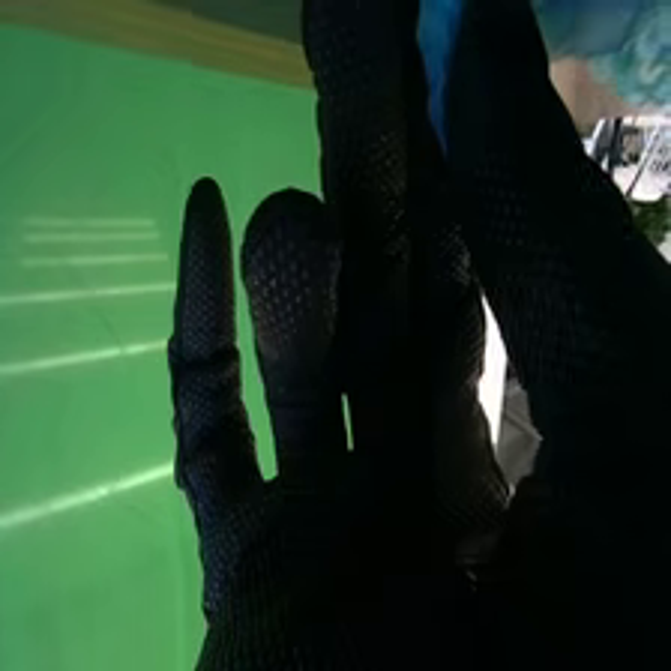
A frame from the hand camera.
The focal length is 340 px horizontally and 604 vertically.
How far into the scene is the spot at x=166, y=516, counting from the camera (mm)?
763 mm
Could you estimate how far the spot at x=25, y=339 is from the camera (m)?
0.597 m
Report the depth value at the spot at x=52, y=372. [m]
0.622 m
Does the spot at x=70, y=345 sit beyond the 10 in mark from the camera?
Yep
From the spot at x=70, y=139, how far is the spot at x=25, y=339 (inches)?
8.6 in
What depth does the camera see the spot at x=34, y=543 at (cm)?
65.2 cm
